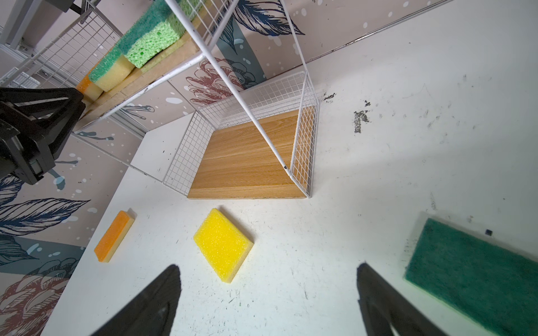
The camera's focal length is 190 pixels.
Input: Nudge the yellow sponge at x=225, y=246 a little leftward in the picture: are the green sponge at x=479, y=277 and the yellow sponge at x=225, y=246 then further apart or closer together?
Output: Further apart
Input: To put the yellow sponge at x=225, y=246 on the opposite side of the green sponge at x=479, y=277 in the camera's view, should it be moved left or right?
Output: Right
Input: Using a camera frame where z increases straight out from the lens, is the z value of the green sponge at x=479, y=277 larger than that of the yellow sponge at x=225, y=246?
Output: No
